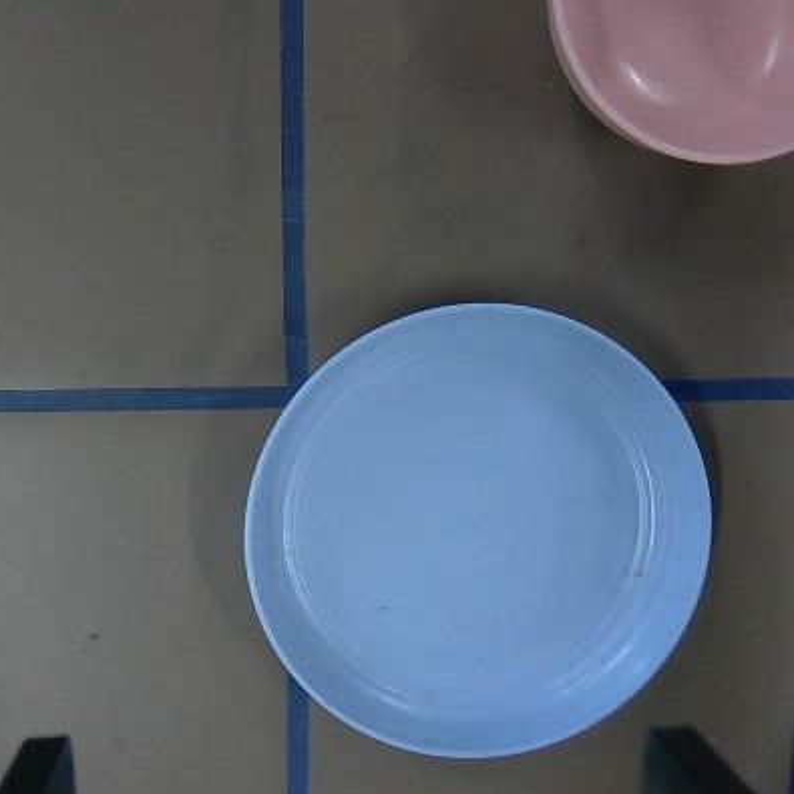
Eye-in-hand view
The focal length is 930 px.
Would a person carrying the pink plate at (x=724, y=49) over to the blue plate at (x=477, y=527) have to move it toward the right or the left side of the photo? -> left
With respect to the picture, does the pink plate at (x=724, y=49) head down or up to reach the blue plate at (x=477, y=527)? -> down
